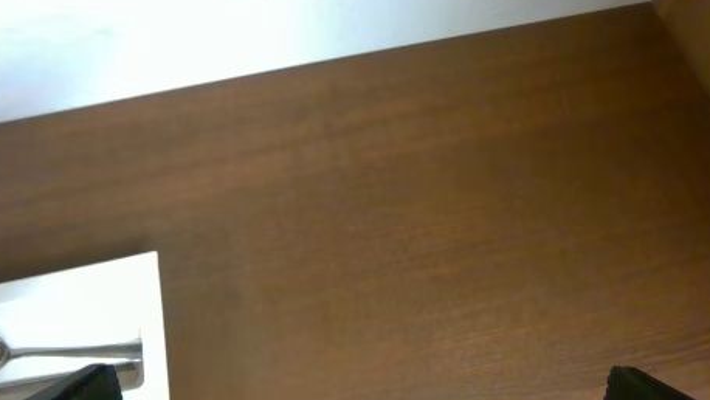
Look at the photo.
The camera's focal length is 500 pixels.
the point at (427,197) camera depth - 523 mm
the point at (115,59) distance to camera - 531 mm
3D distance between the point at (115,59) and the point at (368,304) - 367 mm
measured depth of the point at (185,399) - 439 mm
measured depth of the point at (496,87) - 585 mm
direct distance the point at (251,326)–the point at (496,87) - 379 mm
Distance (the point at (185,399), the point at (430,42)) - 474 mm
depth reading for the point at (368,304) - 474 mm
